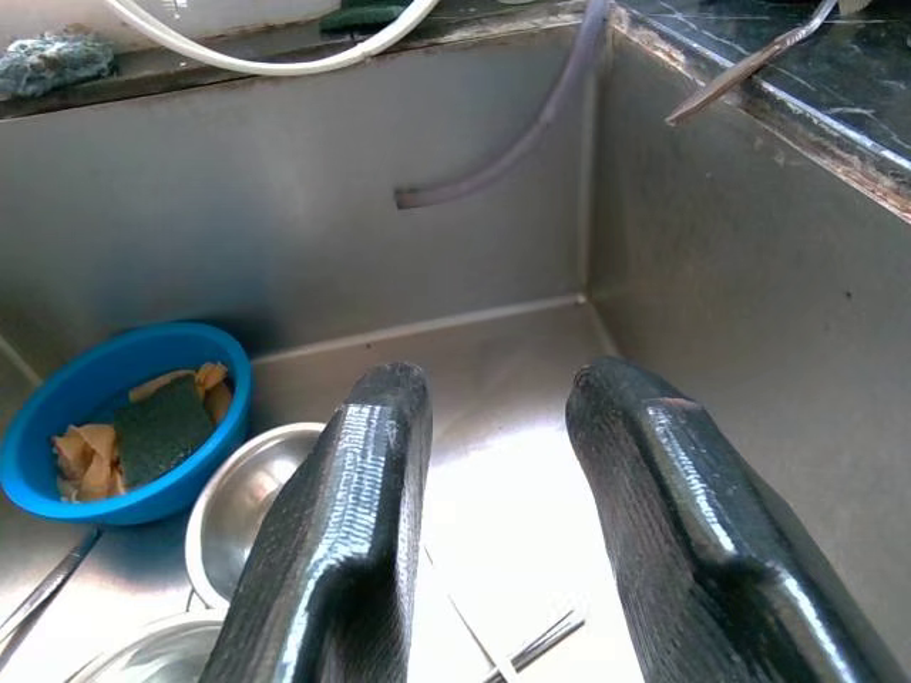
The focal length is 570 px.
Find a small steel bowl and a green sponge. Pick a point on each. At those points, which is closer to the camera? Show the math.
Small steel bowl: at (232, 505), depth ≈ 34.6 cm
Green sponge: at (162, 427), depth ≈ 39.4 cm
Depths: 34.6 < 39.4
Answer: small steel bowl
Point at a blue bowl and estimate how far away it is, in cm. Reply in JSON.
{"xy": [90, 384], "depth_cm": 41.3}
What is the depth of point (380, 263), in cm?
42.5
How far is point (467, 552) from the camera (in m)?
0.326
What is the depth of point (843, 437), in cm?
20.1
